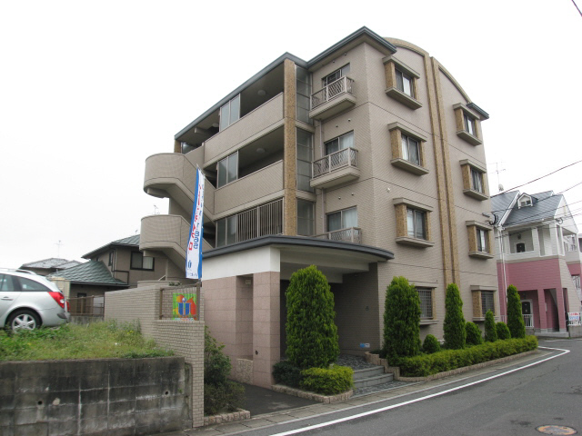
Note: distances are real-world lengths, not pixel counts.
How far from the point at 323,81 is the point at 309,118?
1840 mm

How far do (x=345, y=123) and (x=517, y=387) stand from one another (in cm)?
1115

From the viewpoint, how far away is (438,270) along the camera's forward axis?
18.7 metres

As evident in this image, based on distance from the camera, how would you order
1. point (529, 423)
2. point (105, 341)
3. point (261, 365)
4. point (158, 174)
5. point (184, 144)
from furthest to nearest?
point (184, 144), point (158, 174), point (261, 365), point (105, 341), point (529, 423)

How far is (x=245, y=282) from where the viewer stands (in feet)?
46.5

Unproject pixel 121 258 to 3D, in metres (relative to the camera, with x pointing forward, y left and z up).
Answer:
(25.44, 9.95, -2.37)

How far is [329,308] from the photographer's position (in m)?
11.9

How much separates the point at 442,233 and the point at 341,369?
10.2 meters

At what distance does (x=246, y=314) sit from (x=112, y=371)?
654 centimetres

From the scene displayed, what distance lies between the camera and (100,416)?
744 centimetres

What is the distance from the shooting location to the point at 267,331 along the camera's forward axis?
488 inches

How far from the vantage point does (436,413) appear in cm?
905

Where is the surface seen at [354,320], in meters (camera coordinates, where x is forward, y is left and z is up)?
(15.98, -2.33, -3.77)

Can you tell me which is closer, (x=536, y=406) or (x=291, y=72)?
(x=536, y=406)

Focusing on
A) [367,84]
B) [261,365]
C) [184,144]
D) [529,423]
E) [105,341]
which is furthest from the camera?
[184,144]

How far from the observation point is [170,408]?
819cm

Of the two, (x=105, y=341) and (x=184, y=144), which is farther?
(x=184, y=144)

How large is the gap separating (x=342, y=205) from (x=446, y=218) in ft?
18.4

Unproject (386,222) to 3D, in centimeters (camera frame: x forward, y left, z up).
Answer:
(1647, -364, -19)

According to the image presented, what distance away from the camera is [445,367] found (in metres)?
14.1

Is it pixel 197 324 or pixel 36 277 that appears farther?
pixel 36 277

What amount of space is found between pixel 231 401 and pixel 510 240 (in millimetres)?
27774

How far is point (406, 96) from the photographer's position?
60.3ft
